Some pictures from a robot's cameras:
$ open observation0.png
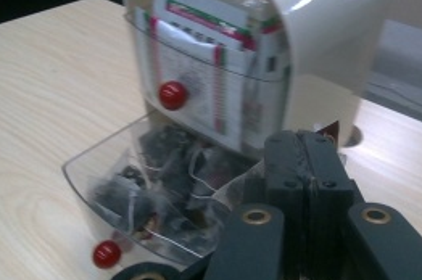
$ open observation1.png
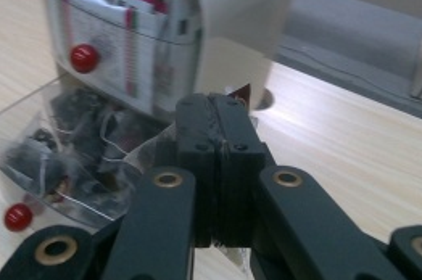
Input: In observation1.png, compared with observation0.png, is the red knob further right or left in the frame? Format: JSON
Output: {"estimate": "left"}
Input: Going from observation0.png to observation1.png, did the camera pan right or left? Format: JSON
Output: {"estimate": "right"}
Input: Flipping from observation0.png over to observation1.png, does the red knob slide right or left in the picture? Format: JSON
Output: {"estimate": "left"}
